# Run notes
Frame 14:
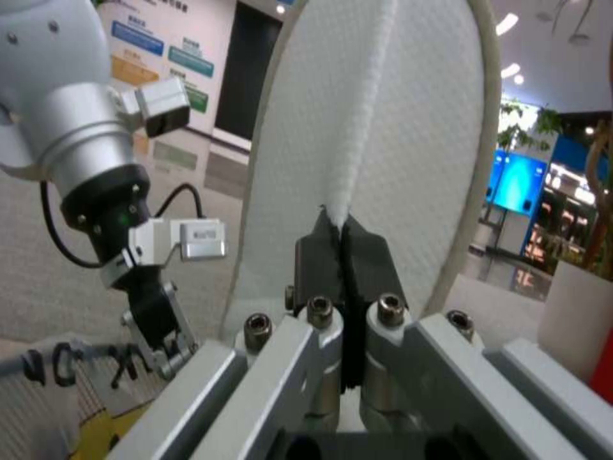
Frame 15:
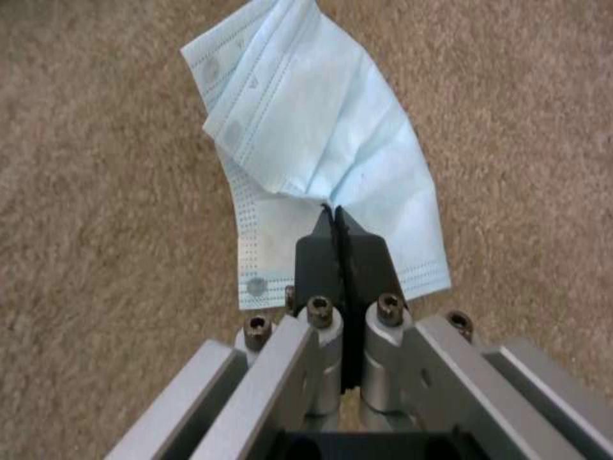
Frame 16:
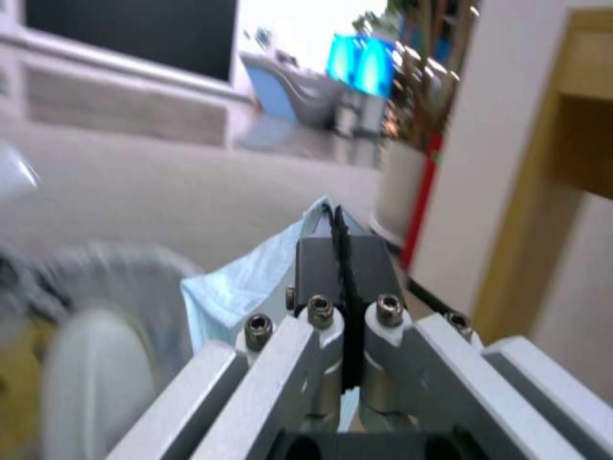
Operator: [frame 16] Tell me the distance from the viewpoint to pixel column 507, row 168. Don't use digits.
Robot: four feet
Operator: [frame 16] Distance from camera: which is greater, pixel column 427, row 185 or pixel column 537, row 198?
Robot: pixel column 427, row 185
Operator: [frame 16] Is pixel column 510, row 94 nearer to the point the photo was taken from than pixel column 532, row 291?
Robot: no
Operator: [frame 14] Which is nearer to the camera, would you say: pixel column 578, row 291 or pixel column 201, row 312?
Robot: pixel column 201, row 312
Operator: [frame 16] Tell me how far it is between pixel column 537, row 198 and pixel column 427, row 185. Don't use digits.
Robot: three feet
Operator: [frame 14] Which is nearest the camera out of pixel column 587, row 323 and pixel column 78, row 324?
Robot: pixel column 78, row 324
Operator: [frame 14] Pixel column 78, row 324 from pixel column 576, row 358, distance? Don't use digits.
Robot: six feet
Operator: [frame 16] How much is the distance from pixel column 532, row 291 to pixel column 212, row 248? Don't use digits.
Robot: four feet
